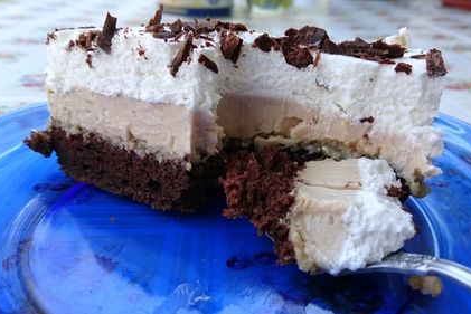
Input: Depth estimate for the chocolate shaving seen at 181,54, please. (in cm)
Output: Approximately 19.9cm.
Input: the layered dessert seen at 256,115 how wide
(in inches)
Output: About 1.9in, judging by the image.
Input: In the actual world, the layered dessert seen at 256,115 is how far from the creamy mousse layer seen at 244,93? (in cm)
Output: Best guess: 0.7cm.
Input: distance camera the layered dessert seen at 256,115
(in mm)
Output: About 219mm from the camera.
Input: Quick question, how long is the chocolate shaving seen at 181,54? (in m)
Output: Estimated 0.011m.
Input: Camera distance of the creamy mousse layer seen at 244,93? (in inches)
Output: The depth is 8.5in.
